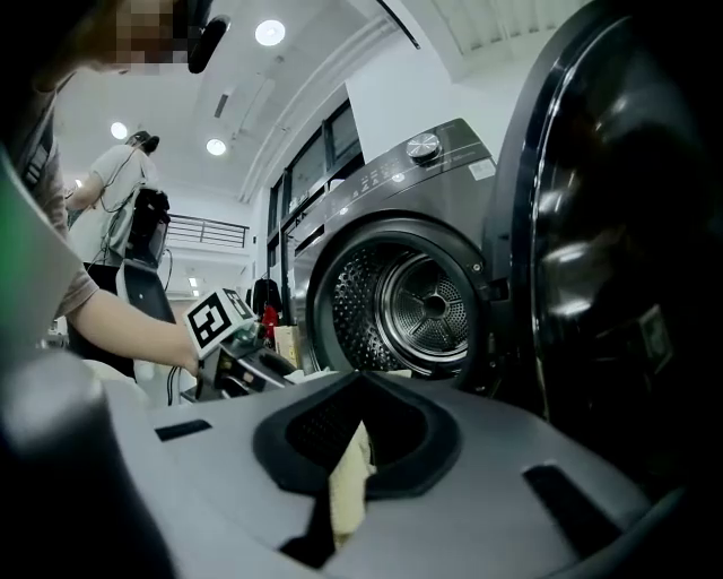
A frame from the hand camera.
[request] Please report the distance between the lens and point (332, 146).
(1) 1.28m (2) 2.66m
[reply] 2
[request] What's the depth of point (307, 179) in this frame?
(1) 2.08m (2) 0.93m (3) 1.39m (4) 3.11m
[reply] 4
[request] From the camera's point of view, is point (354, 163) more than 1m away?
(1) No (2) Yes
[reply] 2
